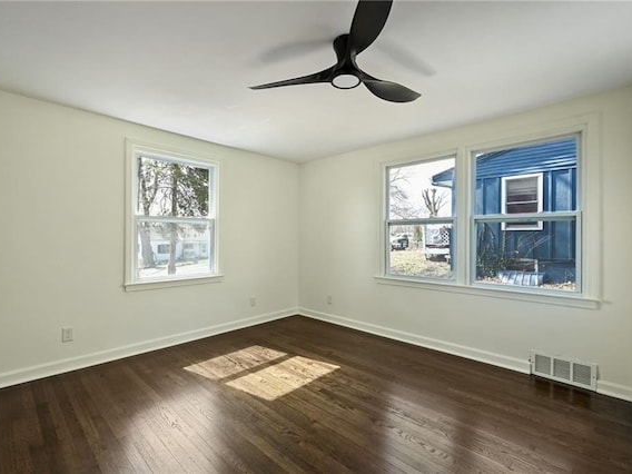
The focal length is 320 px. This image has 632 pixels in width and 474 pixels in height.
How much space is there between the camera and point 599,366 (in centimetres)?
275

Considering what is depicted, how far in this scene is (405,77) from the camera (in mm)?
2493

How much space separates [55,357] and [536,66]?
4622 millimetres

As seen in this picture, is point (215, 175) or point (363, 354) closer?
point (363, 354)

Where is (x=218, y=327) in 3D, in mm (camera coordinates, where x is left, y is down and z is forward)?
(1283, 1189, 4171)

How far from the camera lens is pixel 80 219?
3.04 m

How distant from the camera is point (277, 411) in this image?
2333mm

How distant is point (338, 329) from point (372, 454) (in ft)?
8.21

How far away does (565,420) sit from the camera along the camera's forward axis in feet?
7.59

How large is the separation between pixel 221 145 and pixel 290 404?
10.5ft

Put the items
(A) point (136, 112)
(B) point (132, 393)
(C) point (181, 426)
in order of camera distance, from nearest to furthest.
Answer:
(C) point (181, 426) → (B) point (132, 393) → (A) point (136, 112)

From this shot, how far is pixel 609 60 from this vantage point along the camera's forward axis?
2265 mm

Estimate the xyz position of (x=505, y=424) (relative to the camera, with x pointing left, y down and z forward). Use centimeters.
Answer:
(-129, 128, 225)

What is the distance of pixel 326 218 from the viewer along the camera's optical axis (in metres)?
4.86

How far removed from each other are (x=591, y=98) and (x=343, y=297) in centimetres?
336

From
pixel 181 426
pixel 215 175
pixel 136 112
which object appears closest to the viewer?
pixel 181 426

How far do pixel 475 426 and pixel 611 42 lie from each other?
8.53 ft

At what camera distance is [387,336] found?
162 inches

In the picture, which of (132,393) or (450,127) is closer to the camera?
(132,393)

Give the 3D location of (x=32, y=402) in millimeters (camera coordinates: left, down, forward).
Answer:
(2165, 1262, 2378)

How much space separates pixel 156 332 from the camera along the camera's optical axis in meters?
3.59

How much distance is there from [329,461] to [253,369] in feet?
4.57

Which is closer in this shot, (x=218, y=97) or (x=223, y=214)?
(x=218, y=97)
